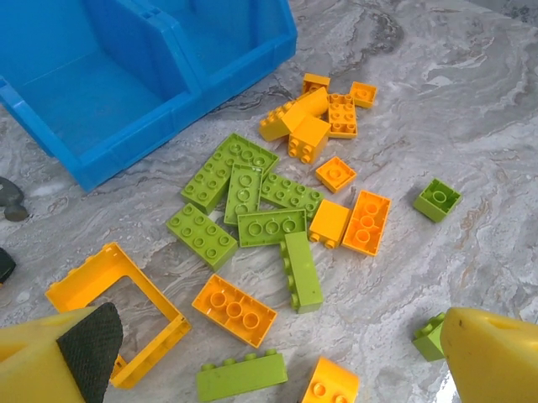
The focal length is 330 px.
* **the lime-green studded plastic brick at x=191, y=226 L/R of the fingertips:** Left.
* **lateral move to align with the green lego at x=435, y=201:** 15.8 cm to the right.
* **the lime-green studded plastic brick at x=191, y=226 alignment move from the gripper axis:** 8.0 cm to the left and 8.1 cm down.
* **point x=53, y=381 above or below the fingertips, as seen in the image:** Below.
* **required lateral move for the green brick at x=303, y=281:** Right.
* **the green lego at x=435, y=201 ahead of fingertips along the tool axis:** 22.7 cm.
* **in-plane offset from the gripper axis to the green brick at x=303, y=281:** 2.2 cm to the right and 10.4 cm down.
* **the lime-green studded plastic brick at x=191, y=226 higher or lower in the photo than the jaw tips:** Higher.
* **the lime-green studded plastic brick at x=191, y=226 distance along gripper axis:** 19.8 cm.
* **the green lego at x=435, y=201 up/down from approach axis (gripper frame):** 6.9 cm down.
